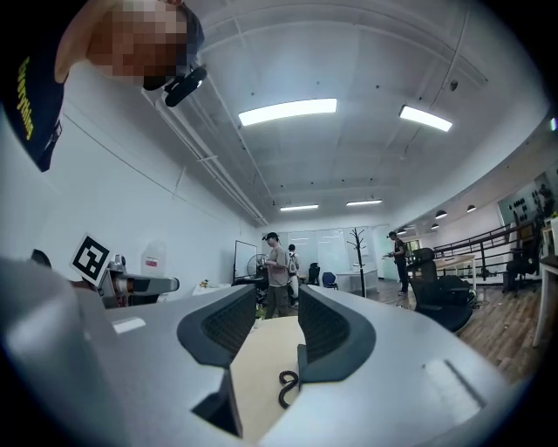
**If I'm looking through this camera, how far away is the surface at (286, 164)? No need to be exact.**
3.4 meters

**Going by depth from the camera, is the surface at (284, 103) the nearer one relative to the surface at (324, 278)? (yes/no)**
yes

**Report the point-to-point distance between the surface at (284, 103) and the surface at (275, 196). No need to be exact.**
3.4 meters

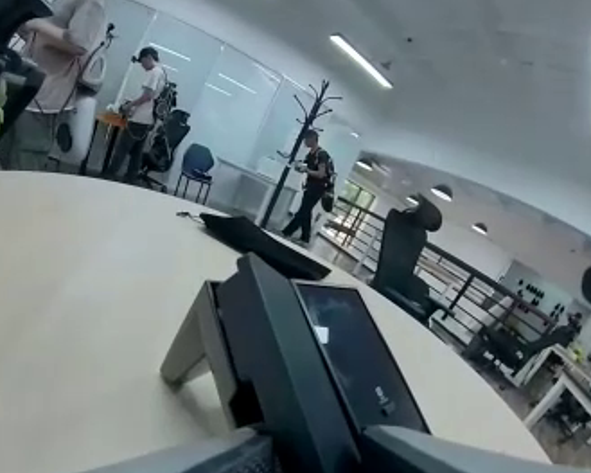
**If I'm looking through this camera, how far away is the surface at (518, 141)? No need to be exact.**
3.3 meters

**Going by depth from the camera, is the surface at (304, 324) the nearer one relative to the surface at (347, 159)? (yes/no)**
yes

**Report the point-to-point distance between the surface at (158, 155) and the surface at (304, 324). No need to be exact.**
3.9 meters

